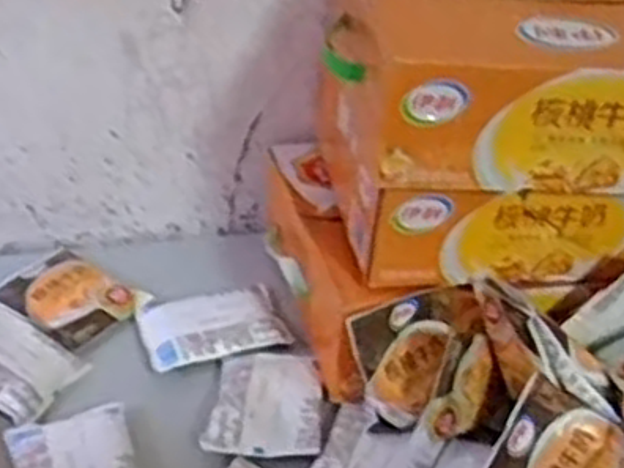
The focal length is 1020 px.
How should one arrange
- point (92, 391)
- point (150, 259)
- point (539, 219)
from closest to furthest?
1. point (539, 219)
2. point (92, 391)
3. point (150, 259)

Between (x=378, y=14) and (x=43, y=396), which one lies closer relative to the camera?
(x=378, y=14)

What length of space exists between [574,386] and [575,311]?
0.081 m

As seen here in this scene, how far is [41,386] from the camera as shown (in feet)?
2.948

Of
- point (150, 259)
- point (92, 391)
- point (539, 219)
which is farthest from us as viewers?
point (150, 259)

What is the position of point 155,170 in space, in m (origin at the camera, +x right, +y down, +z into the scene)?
(-0.162, -0.065, 1.063)

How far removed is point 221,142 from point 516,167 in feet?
1.237

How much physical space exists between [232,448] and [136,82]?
1.230 ft

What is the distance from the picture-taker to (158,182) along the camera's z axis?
3.517ft

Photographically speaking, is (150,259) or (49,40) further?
(150,259)

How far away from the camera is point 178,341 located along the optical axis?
3.065ft

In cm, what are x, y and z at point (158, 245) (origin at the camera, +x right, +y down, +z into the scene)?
(-16.6, 1.2, 111.3)

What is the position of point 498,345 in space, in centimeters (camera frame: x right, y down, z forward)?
(15.2, 9.1, 83.5)

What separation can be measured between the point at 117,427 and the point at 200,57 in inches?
14.30

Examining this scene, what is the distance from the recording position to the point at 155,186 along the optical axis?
107.4 centimetres

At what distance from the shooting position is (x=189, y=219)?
1.100m

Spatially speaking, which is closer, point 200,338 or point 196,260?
point 200,338

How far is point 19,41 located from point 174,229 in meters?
0.263

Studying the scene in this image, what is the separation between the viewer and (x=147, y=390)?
914mm

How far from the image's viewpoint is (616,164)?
0.789 metres

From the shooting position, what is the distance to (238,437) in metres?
0.844

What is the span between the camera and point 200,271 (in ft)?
3.719

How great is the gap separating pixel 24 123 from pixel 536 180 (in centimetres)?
51.0
